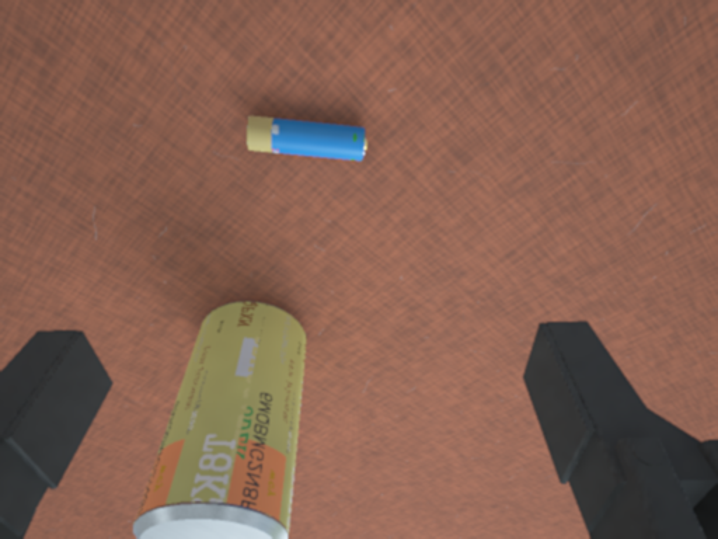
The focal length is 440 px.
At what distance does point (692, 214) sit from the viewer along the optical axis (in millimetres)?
232

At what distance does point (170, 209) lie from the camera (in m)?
0.224

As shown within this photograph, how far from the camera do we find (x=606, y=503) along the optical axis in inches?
3.05

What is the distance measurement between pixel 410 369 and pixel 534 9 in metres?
0.224

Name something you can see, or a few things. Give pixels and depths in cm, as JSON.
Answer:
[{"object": "can", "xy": [230, 431], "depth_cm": 19.7}, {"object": "battery", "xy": [306, 138], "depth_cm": 18.7}]

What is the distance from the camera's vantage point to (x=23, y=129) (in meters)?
0.196

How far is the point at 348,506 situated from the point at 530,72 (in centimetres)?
43.2

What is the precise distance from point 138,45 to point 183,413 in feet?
0.527

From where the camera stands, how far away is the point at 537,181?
0.715ft

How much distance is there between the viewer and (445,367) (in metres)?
0.311

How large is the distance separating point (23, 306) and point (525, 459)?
15.96 inches

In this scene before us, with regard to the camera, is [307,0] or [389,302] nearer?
[307,0]

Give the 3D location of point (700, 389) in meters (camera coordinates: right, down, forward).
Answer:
(0.259, 0.091, 0.334)

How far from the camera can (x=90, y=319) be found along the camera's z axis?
0.896 feet

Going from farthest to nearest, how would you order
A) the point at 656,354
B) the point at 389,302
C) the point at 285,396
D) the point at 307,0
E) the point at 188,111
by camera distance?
the point at 656,354, the point at 389,302, the point at 285,396, the point at 188,111, the point at 307,0

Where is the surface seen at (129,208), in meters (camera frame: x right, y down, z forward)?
(-0.116, -0.031, 0.223)

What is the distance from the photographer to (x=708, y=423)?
366 mm

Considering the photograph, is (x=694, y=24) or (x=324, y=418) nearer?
(x=694, y=24)
